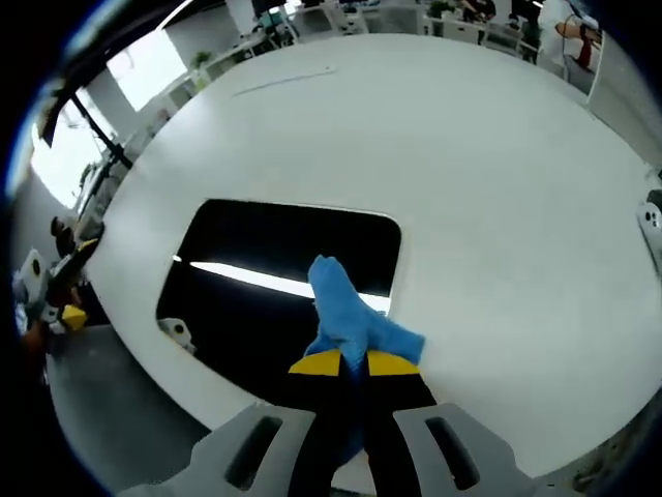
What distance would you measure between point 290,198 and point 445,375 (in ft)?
0.632

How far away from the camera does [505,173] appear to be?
16.9 centimetres

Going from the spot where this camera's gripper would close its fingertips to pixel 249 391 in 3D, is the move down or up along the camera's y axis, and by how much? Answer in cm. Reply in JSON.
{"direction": "down", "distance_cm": 4.6}

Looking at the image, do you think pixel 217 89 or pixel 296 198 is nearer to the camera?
pixel 296 198

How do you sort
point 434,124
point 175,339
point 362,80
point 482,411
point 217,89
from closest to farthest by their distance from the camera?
point 482,411
point 175,339
point 434,124
point 362,80
point 217,89

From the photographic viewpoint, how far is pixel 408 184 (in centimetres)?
18.0

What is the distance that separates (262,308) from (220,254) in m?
0.072

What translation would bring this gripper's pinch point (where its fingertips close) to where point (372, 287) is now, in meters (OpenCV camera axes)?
(0.009, -0.033, 0.015)

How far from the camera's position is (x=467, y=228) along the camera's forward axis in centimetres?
15.4

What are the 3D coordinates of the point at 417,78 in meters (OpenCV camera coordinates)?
(0.136, -0.314, 0.281)

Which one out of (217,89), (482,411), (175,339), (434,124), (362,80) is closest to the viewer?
(482,411)

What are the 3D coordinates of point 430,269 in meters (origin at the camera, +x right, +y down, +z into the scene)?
(0.063, 0.012, 0.146)

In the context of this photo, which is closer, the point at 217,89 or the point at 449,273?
the point at 449,273

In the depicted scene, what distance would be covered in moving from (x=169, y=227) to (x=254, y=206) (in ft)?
0.504

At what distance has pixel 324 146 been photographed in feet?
0.729

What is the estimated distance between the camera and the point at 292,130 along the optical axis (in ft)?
0.820

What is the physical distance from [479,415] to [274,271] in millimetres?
187

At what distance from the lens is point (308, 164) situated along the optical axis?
0.213 m

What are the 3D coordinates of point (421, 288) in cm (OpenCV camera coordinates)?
(5.5, 2.4, 14.3)

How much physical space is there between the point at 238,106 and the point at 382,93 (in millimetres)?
306

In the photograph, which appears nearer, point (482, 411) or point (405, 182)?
point (482, 411)

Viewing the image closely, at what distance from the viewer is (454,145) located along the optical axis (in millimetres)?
193

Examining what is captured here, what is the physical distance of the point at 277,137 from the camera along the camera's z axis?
25.1 centimetres

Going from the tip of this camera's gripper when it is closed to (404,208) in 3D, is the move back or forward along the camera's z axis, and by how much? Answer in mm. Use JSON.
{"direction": "forward", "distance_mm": 43}

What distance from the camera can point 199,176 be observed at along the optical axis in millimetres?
257

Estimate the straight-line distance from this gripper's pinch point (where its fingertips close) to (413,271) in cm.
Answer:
6.1

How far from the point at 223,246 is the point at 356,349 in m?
0.152
